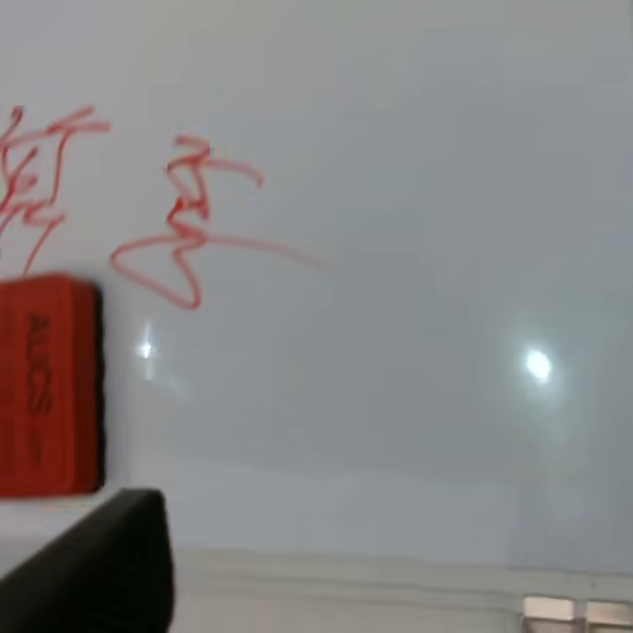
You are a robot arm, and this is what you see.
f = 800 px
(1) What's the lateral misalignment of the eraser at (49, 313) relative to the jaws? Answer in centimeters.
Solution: 16.7 to the left
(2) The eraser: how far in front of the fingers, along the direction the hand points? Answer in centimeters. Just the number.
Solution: 25.2
